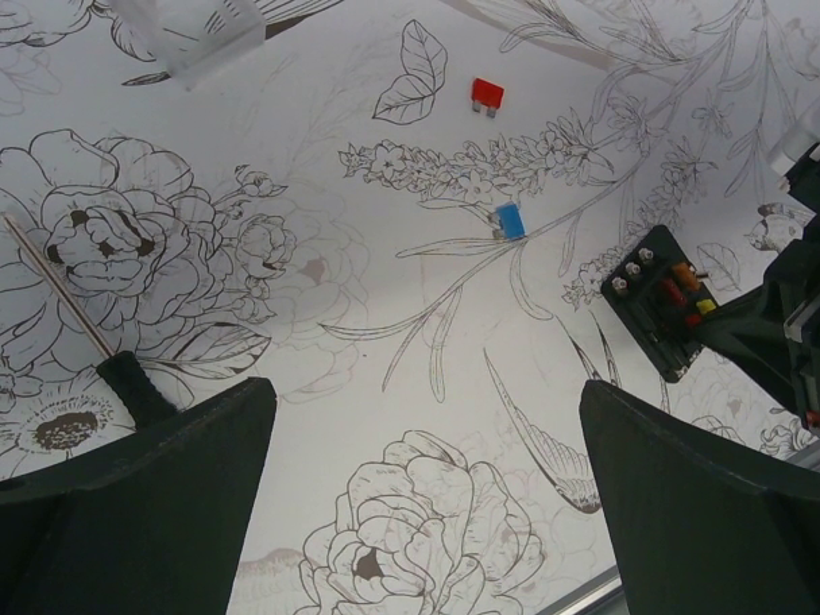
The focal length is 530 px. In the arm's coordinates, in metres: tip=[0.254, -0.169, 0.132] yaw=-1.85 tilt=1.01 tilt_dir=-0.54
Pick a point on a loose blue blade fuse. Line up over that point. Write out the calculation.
Loose blue blade fuse: at (509, 223)
Where the gripper would land: (326, 381)
Error right in the picture ≈ 0.106 m
Error up in the picture ≈ 0.091 m
Picture right, in the arm's axes = (cos(yaw), sin(yaw)) = (cos(-1.85), sin(-1.85)) = (-0.276, -0.961)
Picture up, in the arm's axes = (-sin(yaw), cos(yaw)) = (0.961, -0.276)
Move = error right × picture right + error up × picture up = 0.106 × (-0.276, -0.961) + 0.091 × (0.961, -0.276) = (0.058, -0.127) m
Target = tip + move = (0.254, -0.169) + (0.058, -0.127) = (0.312, -0.296) m
Length of the move = √(0.058² + (-0.127)²) = 0.140 m
Lined up already (within 0.02 m)? 0.140 ≥ 0.02, so no
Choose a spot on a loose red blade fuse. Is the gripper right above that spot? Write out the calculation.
Loose red blade fuse: at (486, 92)
Where the gripper would land: (326, 381)
Error right in the picture ≈ 0.091 m
Error up in the picture ≈ 0.168 m
Picture right, in the arm's axes = (cos(yaw), sin(yaw)) = (cos(-1.85), sin(-1.85)) = (-0.276, -0.961)
Picture up, in the arm's axes = (-sin(yaw), cos(yaw)) = (0.961, -0.276)
Move = error right × picture right + error up × picture up = 0.091 × (-0.276, -0.961) + 0.168 × (0.961, -0.276) = (0.136, -0.134) m
Target = tip + move = (0.254, -0.169) + (0.136, -0.134) = (0.390, -0.303) m
Length of the move = √(0.136² + (-0.134)²) = 0.191 m
Lined up (within 0.02 m)? 0.191 ≥ 0.02, so no
